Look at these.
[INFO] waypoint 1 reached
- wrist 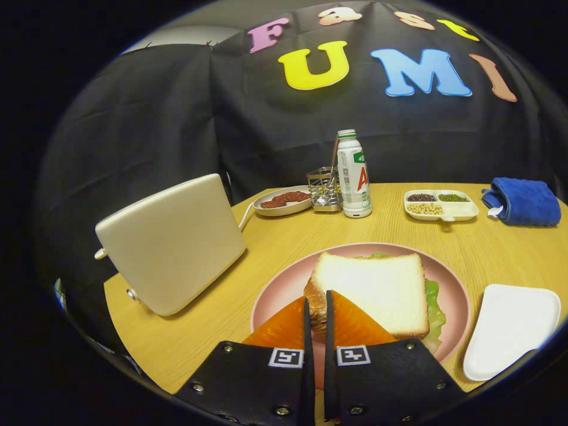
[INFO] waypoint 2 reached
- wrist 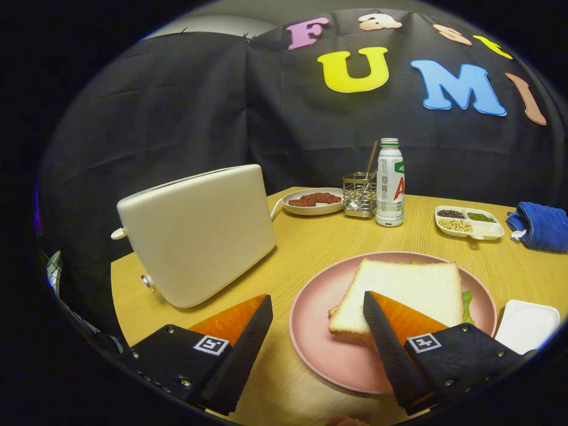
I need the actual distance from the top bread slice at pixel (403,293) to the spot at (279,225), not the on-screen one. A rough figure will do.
Around 0.33 m
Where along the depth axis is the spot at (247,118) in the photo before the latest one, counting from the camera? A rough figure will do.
Around 0.74 m
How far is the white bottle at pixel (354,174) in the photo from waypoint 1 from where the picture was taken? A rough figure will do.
Around 0.34 m
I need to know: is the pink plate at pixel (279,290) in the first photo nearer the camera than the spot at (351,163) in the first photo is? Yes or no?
Yes
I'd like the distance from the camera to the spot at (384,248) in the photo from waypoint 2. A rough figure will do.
Around 0.27 m
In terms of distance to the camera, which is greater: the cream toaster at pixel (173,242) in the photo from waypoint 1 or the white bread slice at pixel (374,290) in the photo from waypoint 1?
The cream toaster
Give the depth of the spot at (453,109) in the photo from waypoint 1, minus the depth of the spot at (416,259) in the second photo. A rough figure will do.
0.15 m
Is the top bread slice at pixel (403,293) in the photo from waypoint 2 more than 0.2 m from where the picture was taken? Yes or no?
No
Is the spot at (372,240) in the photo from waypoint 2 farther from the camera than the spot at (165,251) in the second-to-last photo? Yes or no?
Yes
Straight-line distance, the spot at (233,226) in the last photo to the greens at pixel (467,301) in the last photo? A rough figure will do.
Around 0.30 m
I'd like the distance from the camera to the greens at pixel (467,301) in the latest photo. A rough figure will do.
Around 0.10 m
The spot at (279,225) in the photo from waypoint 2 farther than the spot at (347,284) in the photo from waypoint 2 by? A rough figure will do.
Around 0.24 m
